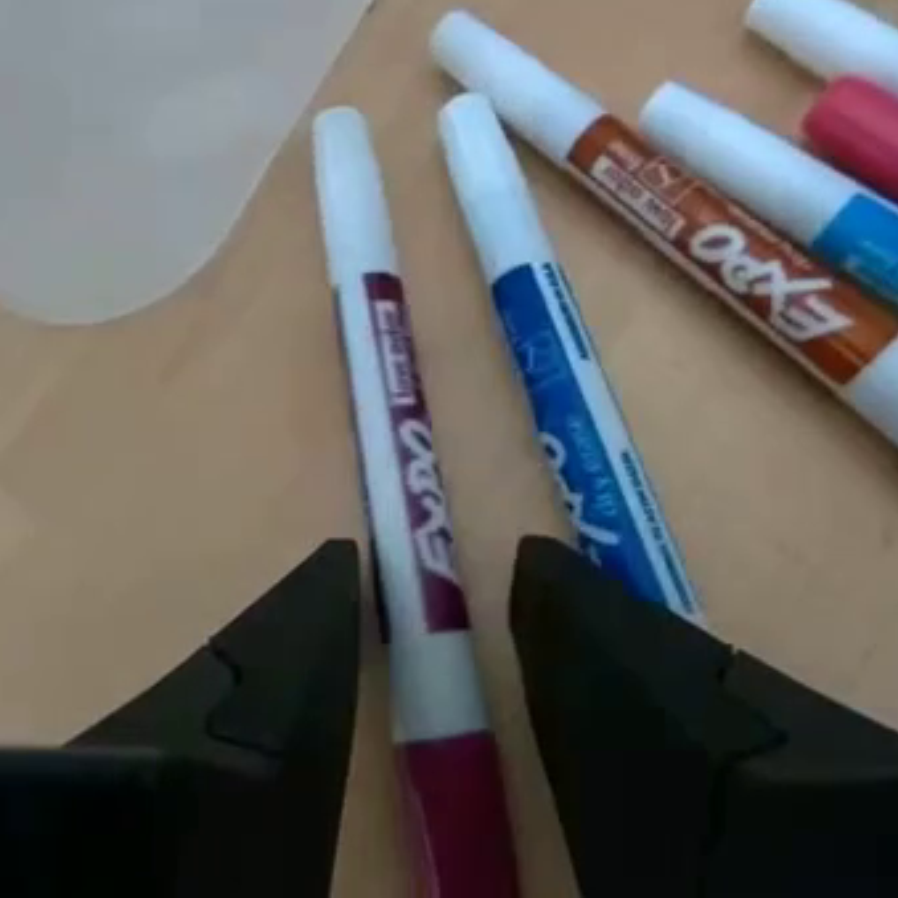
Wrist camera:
If the blue marker at (565, 422) were nudged slightly to the left in the image, would the gap between it and the dark red marker at (382, 435) in the photo shrink? Yes.
Which side of the blue marker at (565, 422) is the dark red marker at (382, 435) on, left or right? Left.
